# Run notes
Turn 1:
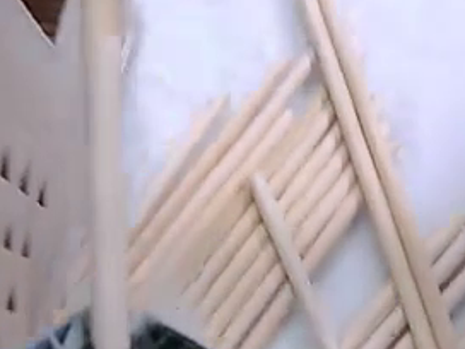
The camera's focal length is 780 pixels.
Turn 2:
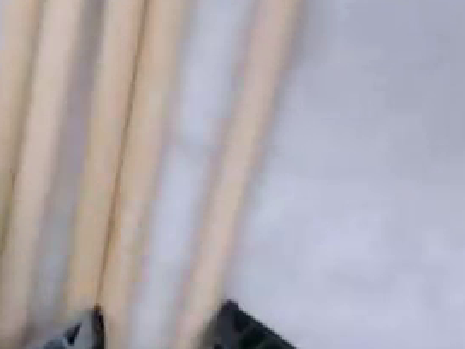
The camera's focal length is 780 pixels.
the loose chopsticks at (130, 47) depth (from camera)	0.112 m.
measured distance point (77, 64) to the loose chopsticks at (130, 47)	0.009 m.
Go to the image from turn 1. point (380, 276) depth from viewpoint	0.242 m.
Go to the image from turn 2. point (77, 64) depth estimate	0.115 m.
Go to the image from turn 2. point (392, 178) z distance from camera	0.119 m.
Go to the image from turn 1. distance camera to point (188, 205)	0.251 m.
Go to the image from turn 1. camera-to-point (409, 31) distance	0.255 m.
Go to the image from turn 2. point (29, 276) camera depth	0.123 m.
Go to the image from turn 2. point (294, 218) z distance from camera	0.121 m.
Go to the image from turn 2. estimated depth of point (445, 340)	0.129 m.
